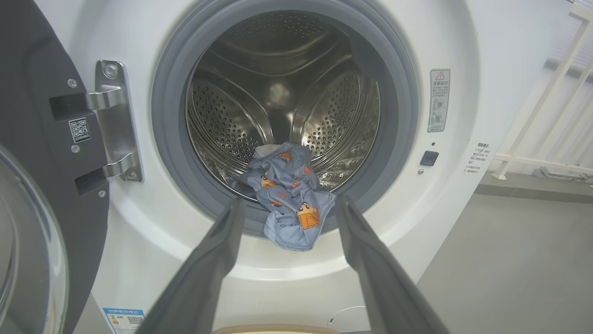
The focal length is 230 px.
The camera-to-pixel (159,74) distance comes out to 9 inches.
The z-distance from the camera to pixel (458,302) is 25 inches.
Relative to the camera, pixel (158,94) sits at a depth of 10 inches.
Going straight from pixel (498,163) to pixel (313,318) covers 57 inches.
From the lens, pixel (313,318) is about 17 inches away.
